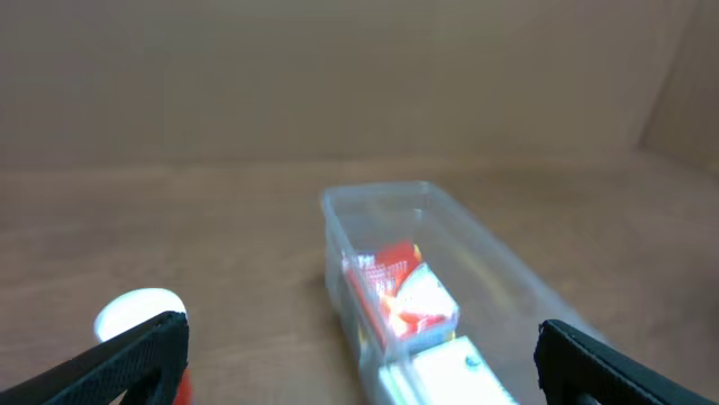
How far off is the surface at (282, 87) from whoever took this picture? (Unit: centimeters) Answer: 57.0 cm.
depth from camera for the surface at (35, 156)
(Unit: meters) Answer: 0.504 m.
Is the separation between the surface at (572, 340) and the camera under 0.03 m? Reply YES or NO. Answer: NO.
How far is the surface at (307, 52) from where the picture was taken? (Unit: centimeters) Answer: 55.5 cm.
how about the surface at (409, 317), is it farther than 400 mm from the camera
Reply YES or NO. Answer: NO.
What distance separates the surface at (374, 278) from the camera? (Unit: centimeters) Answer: 30.5 cm.
